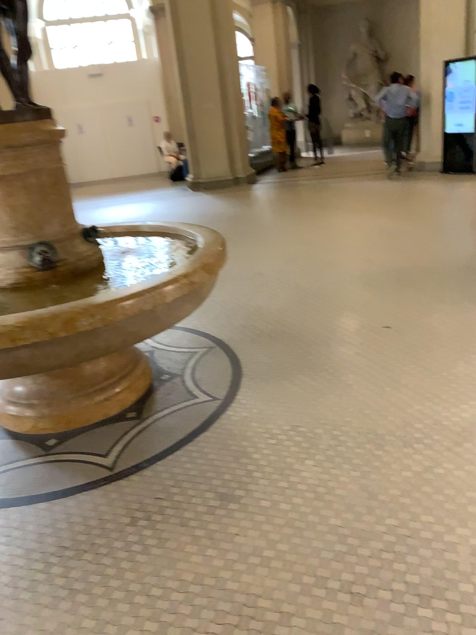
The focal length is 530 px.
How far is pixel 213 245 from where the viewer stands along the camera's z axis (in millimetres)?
2762

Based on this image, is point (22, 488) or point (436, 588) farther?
point (22, 488)

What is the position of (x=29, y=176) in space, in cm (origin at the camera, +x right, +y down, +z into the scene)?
(-100, -66, 252)

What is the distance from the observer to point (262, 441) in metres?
2.45

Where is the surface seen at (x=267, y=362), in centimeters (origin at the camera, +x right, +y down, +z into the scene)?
(17, 28, 319)

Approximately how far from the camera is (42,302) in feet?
8.38

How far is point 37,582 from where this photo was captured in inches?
72.0

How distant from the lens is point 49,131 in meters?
2.53

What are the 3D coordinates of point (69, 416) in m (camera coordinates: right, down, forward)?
(-0.87, 0.52, 2.72)

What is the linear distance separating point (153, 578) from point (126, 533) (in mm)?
258

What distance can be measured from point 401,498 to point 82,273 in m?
1.83

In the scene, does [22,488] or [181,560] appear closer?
[181,560]

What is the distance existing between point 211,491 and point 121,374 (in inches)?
39.8

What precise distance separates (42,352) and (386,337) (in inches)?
83.2

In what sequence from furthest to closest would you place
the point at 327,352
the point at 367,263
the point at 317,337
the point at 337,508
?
the point at 367,263, the point at 317,337, the point at 327,352, the point at 337,508

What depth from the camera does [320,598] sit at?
5.40ft

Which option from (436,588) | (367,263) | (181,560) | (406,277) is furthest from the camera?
(367,263)

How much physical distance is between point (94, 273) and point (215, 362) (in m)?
0.96

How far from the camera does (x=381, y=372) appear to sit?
292cm

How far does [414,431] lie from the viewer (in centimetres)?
238

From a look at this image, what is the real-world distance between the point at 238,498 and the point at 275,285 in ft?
8.59

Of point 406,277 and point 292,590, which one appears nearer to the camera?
point 292,590

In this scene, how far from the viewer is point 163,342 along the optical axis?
3.54 metres
